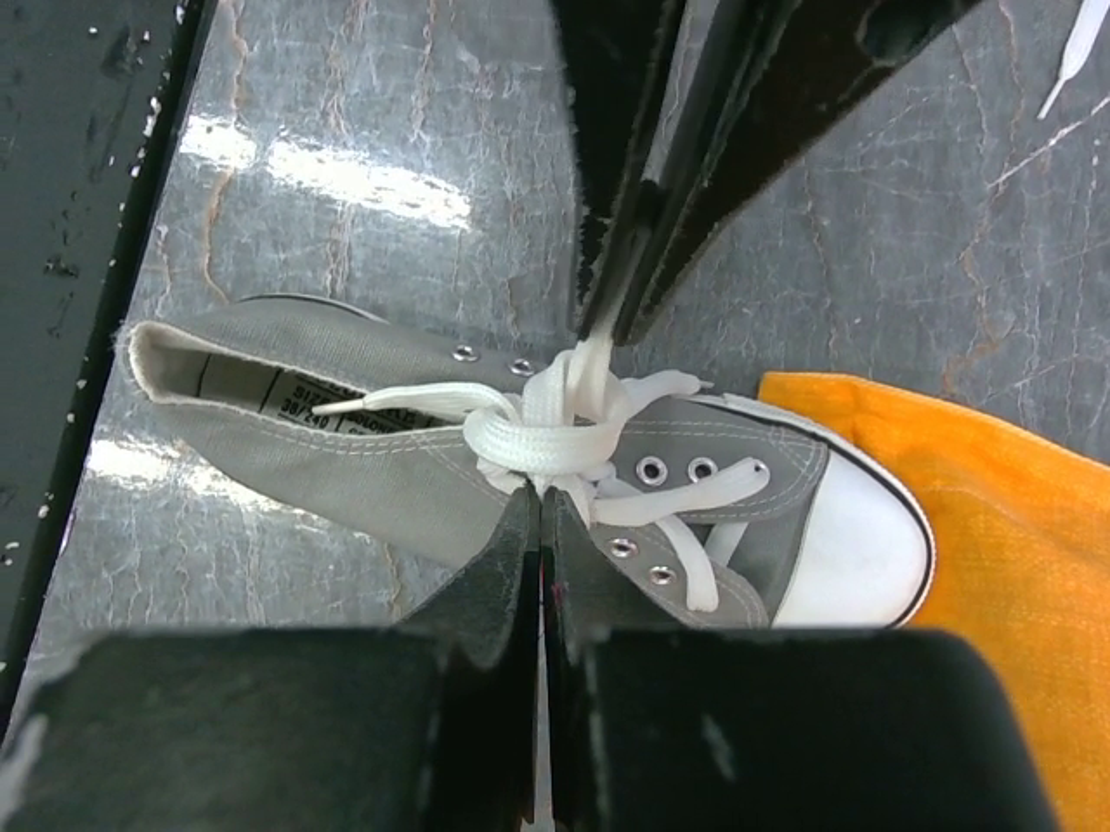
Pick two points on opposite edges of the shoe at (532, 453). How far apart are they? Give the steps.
Physical size ≈ 24.1 cm
Endpoints: (128, 353), (934, 553)
Size in pixels = √((934 - 128)² + (553 - 353)²) = 830 px
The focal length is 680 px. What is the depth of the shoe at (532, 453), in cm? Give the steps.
Depth = focal length · physical size / size in pixels = 680 · 24.1 / 830 = 19.7 cm
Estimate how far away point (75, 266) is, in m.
0.223
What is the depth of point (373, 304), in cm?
23.6
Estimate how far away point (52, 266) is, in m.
0.222
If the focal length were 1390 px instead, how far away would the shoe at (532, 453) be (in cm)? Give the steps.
Depth = focal length · physical size / size in pixels = 1390 · 24.1 / 830 = 40.4 cm
